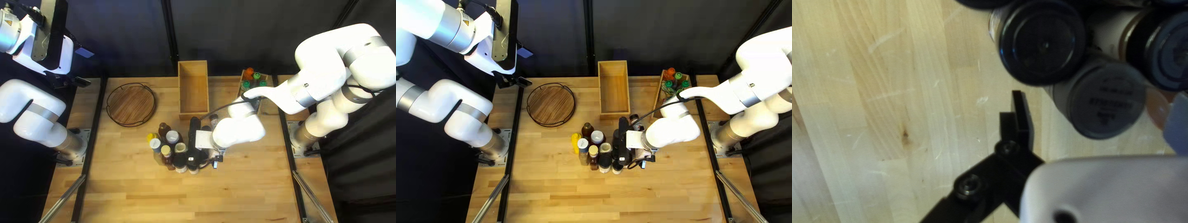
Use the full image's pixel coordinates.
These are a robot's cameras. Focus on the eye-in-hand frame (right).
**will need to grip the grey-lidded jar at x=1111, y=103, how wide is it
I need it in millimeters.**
41 mm.

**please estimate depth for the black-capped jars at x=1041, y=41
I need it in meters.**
0.124 m.

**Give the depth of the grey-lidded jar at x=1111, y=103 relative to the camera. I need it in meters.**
0.135 m.

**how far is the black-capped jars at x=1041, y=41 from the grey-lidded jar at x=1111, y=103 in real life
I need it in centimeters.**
5.0 cm.

